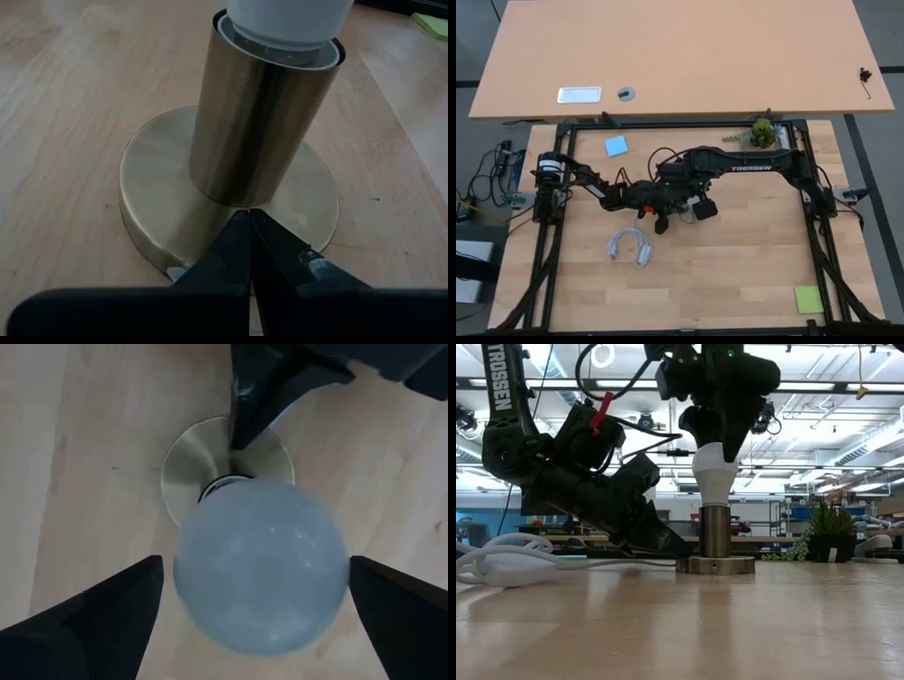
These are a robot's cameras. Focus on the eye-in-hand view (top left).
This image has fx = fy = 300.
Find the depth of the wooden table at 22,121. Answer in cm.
16.8
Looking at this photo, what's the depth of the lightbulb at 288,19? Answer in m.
0.083
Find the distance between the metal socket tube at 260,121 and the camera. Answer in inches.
3.8
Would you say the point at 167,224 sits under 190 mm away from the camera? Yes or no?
Yes.
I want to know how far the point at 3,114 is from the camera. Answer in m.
0.169
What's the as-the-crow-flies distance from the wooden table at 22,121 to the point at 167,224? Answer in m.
0.117
